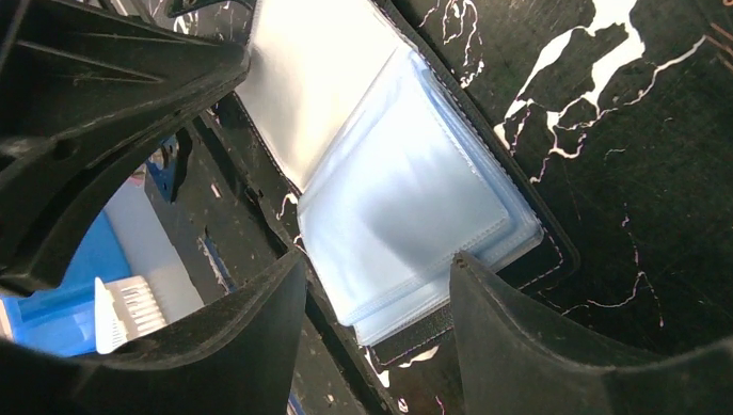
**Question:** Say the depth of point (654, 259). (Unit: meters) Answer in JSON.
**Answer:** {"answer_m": 0.111}

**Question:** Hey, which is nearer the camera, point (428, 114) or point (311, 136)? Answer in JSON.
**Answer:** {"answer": "point (428, 114)"}

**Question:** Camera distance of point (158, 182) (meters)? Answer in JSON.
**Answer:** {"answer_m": 0.369}

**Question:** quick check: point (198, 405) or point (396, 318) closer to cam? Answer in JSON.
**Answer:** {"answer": "point (198, 405)"}

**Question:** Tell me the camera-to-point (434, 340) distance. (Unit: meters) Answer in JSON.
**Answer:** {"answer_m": 0.178}

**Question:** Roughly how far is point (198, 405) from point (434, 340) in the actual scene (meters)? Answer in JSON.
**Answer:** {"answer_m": 0.126}

